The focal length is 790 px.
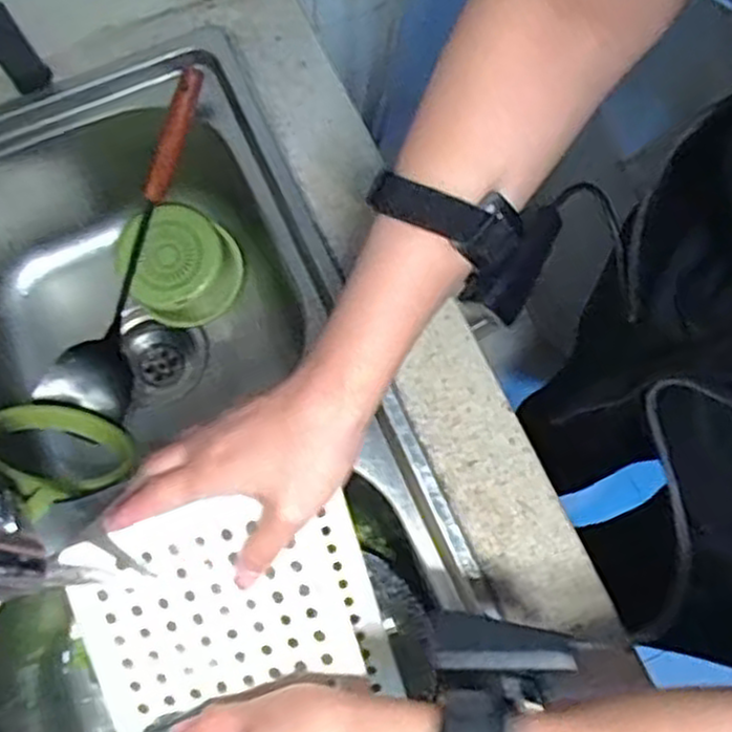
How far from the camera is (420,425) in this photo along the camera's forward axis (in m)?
0.604

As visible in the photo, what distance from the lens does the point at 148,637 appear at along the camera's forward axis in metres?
0.466

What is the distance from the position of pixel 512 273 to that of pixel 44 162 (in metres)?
0.479

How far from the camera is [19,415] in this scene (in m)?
0.682

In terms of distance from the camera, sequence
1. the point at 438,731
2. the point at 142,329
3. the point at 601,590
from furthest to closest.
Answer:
the point at 142,329 → the point at 601,590 → the point at 438,731

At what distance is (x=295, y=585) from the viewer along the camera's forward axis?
1.510ft

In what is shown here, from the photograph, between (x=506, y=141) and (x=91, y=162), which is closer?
(x=506, y=141)

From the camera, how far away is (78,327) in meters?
0.871

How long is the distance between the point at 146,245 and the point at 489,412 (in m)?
0.370

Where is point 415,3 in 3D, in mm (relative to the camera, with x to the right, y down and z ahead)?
(54, -389, 841)

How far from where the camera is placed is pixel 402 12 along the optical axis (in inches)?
33.10

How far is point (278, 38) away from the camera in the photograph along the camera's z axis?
2.326 ft

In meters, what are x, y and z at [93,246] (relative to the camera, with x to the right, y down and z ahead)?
(-0.284, -0.124, 0.820)

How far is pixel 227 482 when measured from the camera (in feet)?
1.379

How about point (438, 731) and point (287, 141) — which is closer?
point (438, 731)

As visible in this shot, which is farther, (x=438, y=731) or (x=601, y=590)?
(x=601, y=590)

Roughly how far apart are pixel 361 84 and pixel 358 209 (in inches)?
12.42

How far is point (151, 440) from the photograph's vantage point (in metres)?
0.781

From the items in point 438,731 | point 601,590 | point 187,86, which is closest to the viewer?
point 438,731

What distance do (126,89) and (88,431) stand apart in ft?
1.022

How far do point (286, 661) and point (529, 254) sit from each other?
0.901 ft

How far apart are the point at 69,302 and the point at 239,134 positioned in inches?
11.14

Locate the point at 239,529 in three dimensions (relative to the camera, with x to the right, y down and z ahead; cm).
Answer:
(-7.2, 9.3, 45.2)
